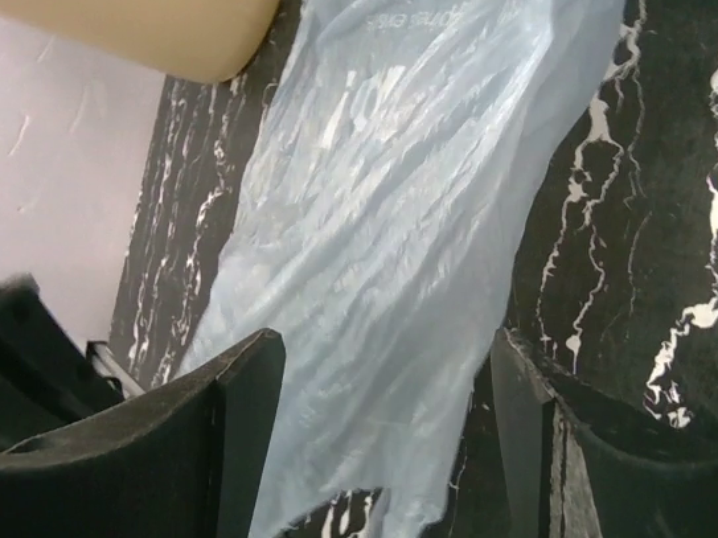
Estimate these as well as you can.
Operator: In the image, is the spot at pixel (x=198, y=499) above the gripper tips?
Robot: no
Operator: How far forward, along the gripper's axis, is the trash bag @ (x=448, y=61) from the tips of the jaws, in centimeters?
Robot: ~20.9 centimeters
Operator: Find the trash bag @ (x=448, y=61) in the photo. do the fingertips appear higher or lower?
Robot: lower
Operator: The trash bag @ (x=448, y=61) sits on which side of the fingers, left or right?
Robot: right
